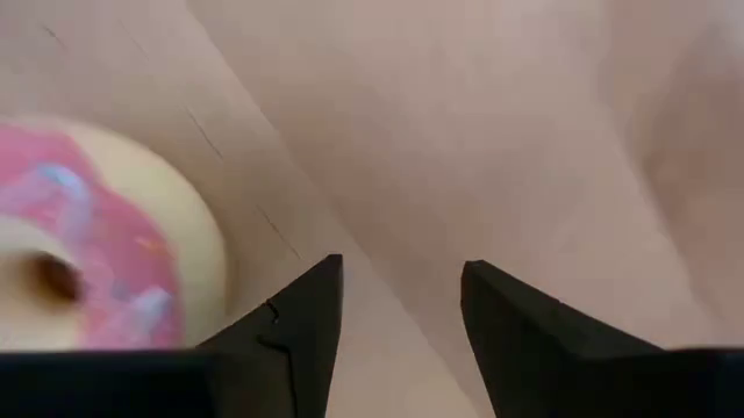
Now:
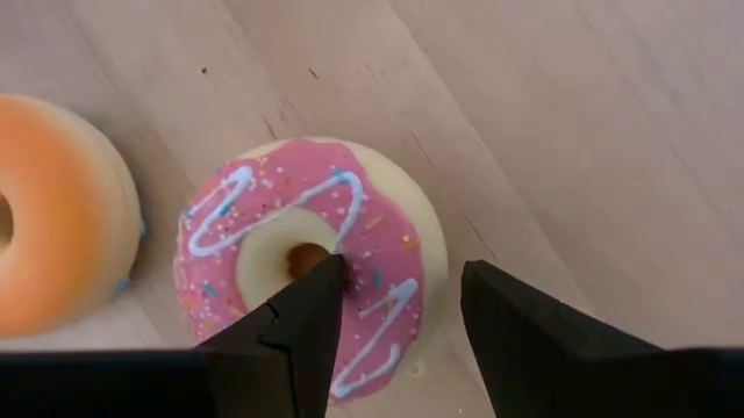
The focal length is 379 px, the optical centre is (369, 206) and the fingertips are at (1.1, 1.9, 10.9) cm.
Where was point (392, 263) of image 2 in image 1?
[128, 272]
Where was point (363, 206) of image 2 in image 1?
[83, 205]
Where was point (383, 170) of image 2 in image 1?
[115, 161]
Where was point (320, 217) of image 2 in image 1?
[25, 220]
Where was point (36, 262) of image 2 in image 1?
out of view
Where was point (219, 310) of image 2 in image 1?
out of view
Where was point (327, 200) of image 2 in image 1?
[29, 200]
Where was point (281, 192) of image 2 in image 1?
out of view
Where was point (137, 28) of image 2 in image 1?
out of view
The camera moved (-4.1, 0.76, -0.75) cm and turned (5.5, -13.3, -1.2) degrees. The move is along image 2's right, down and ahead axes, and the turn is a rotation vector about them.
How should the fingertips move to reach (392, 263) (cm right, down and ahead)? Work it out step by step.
In image 1: (128, 272)
Lens distortion: small
With the camera's turn undone = (128, 272) rotated by (-5.5, 13.3, 1.2) degrees = (233, 297)
Shift in x = 233 - 392 = -159 px
Pixels from centre = 233 - 369 = -136 px
Depth = (focal length * move right - pixels from centre * move ahead) / shift = (379 * (-4.1) - (-136) * (-0.75)) / (-159) = (-1553.9 - 102) / (-159) = -1655.9 / (-159) = 10.4 cm
Right of the camera = (x - centre x) * depth / focal length = (392 - 369) * 10.4 / 379 = 0.6 cm
Down from the camera = (y - centre y) * depth / focal length = (263 - 206) * 10.4 / 379 = 1.6 cm
From the fingertips = (right, down, depth) - fingertips = (0.6, 1.6, 10.4) - (1.1, 1.9, 10.9) = (-0.5, -0.3, -0.5) cm
If I closed now, would that point be between the fingertips? yes
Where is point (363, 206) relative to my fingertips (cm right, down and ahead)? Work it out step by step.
In image 1: (83, 205)
Lens distortion: small
With the camera's turn undone = (83, 205) rotated by (-5.5, 13.3, 1.2) degrees = (201, 235)
Shift in x = 201 - 363 = -162 px
Pixels from centre = 201 - 369 = -168 px
Depth = (focal length * move right - pixels from centre * move ahead) / shift = (379 * (-4.1) - (-168) * (-0.75)) / (-162) = (-1553.9 - 126) / (-162) = -1679.9 / (-162) = 10.4 cm
Right of the camera = (x - centre x) * depth / focal length = (363 - 369) * 10.4 / 379 = -0.2 cm
Down from the camera = (y - centre y) * depth / focal length = (206 - 206) * 10.4 / 379 = 0.0 cm
From the fingertips = (right, down, depth) - fingertips = (-0.2, 0.0, 10.4) - (1.1, 1.9, 10.9) = (-1.3, -1.9, -0.5) cm
If I closed now, would that point be between the fingertips? no
